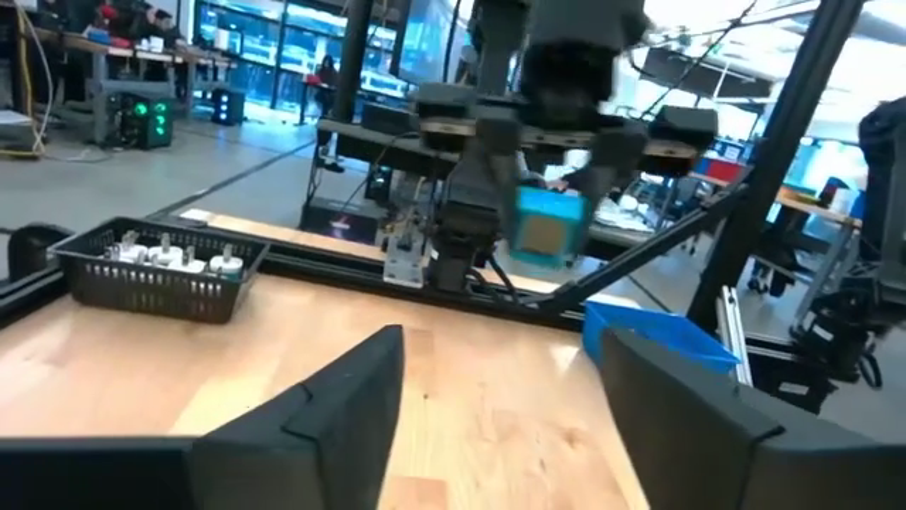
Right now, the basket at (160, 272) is 15.4 in from the gripper tips.
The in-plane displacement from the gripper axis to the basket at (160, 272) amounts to 10.6 in left and 3.5 in down.
